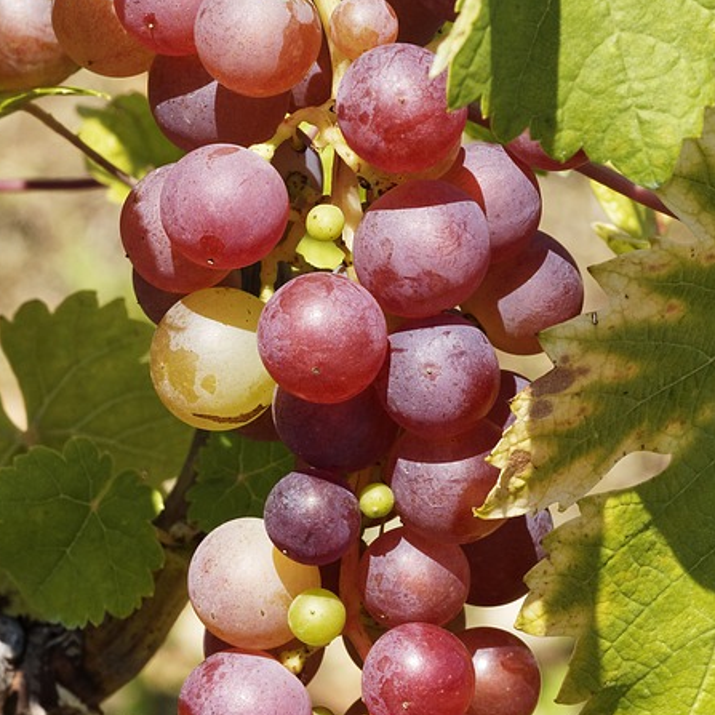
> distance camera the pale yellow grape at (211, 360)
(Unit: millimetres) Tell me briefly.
Close to 289 millimetres.
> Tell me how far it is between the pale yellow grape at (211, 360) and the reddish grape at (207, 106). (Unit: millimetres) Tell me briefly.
Around 33 millimetres.
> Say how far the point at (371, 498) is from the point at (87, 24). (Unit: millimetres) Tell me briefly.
Roughly 74 millimetres.
